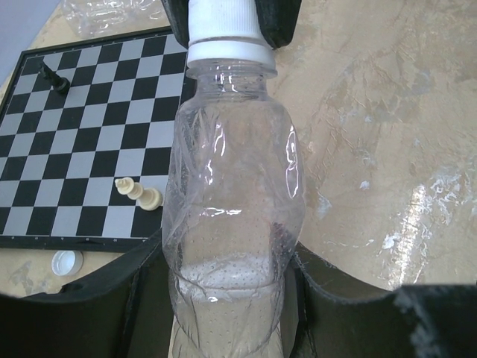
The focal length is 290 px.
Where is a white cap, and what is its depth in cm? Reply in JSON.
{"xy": [227, 22], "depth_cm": 8.7}
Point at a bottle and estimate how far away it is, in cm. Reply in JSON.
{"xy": [234, 212], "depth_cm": 8.7}
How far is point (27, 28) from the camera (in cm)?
52.6
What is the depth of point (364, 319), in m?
0.043
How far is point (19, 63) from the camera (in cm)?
46.2
